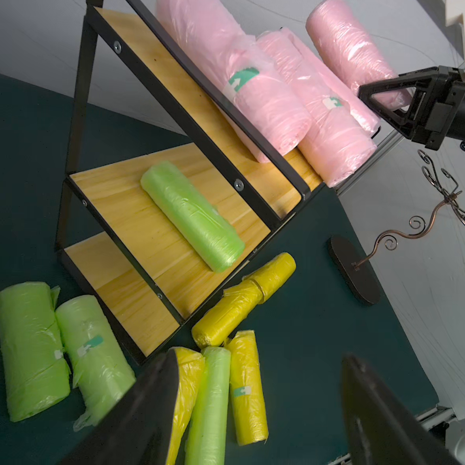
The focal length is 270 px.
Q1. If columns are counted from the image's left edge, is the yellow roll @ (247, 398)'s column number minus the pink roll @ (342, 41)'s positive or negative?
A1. negative

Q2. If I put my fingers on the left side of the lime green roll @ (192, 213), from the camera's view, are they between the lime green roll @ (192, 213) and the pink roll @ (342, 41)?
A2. no

